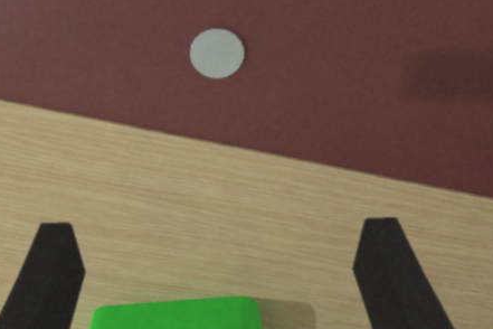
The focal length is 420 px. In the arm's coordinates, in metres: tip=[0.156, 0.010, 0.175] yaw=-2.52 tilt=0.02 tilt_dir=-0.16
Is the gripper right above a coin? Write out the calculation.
Coin: at (217, 53)
Where the gripper would land: (217, 78)
Error right in the picture ≈ 0.000 m
Error up in the picture ≈ 0.016 m
Picture right, in the arm's axes = (cos(yaw), sin(yaw)) = (cos(-2.52), sin(-2.52)) = (-0.813, -0.582)
Picture up, in the arm's axes = (-sin(yaw), cos(yaw)) = (0.582, -0.813)
Move = error right · picture right + error up · picture up = 0.000 · (-0.813, -0.582) + 0.016 · (0.582, -0.813) = (0.009, -0.013) m
Goal = tip + move = (0.156, 0.010) + (0.009, -0.013) = (0.165, -0.003) m
Distance to move = √(0.009² + (-0.013)²) = 0.016 m
Lined up (within 0.02 m)? 0.016 < 0.02, so yes
